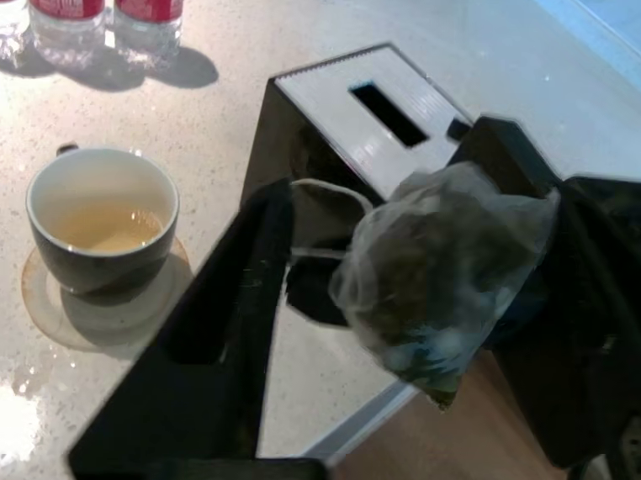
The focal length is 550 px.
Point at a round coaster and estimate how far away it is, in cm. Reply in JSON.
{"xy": [87, 324], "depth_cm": 40.4}
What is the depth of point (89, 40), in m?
0.53
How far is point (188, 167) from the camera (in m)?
0.51
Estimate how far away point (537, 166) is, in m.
0.18
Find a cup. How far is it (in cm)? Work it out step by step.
Location: (93, 181)
Edge pixels: (92, 296), (108, 149)
Apparent size = √((108 - 92)² + (296 - 149)²) = 148 px
True size ≈ 10.4 cm
Depth = focal length × true size / apparent size = 550 × 10.4 / 148 = 38.6 cm
